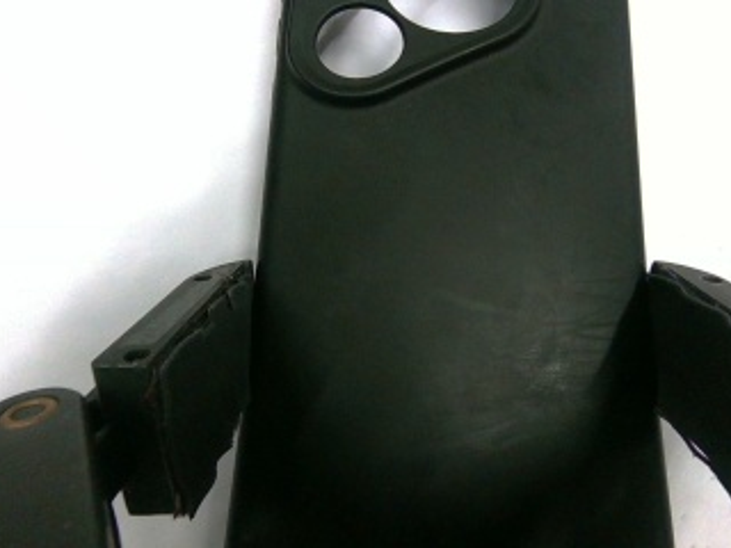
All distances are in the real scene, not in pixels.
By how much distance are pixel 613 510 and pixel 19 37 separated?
167mm

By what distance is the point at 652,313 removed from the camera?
0.270 ft

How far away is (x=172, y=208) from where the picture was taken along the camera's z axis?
0.115 meters

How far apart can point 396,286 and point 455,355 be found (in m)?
0.016

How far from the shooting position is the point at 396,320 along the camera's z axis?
0.086 meters

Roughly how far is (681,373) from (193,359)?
0.243 feet

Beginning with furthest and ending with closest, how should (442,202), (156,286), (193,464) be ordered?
(156,286) > (442,202) > (193,464)

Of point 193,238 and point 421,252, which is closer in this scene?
point 421,252

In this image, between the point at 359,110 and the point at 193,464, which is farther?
the point at 359,110

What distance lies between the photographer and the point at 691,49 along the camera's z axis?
0.373 ft

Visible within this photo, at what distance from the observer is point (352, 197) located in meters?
0.092

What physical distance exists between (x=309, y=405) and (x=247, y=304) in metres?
0.020

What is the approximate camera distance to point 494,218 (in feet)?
0.289

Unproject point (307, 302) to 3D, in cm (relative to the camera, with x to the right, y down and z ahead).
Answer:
(-1.0, 0.5, 8.8)

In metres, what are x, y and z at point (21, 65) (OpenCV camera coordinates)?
(-0.084, -0.051, 0.127)

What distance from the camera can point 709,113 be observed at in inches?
4.30

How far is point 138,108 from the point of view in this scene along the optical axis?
0.121 m

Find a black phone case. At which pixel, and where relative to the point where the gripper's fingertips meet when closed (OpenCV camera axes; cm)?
(448,284), offset (-0.3, -0.6, -2.6)
